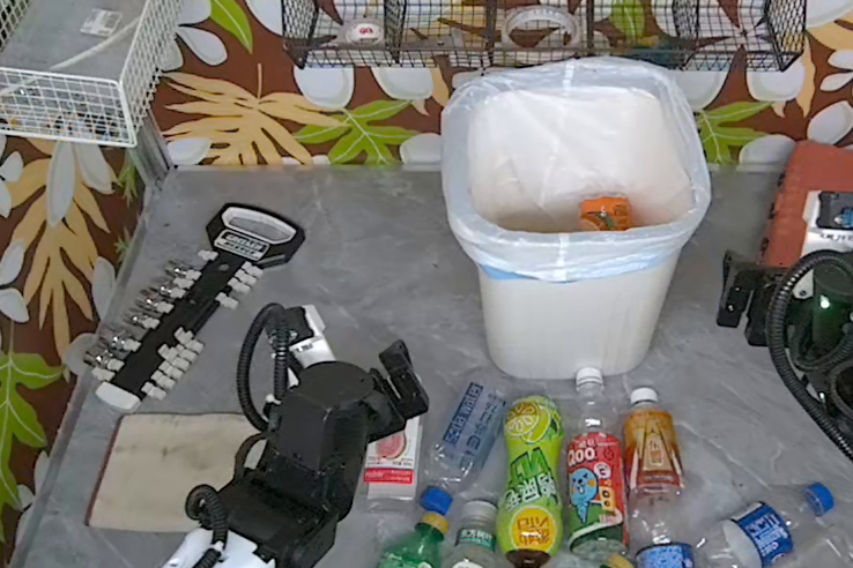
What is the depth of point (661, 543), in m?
0.84
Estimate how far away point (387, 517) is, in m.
0.91
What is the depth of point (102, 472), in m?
0.93
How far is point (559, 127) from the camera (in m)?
0.95
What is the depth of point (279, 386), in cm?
62.5
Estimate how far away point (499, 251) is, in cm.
77.8
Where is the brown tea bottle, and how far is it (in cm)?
(653, 457), 88.7 cm
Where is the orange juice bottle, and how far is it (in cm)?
(605, 213), 99.9 cm
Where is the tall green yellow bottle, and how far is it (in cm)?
(529, 485), 86.1 cm
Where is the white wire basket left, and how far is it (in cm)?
(62, 28), 86.7 cm
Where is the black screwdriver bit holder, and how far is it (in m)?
(165, 326), 1.043 m
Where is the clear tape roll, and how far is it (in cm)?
(533, 23), 100.0 cm
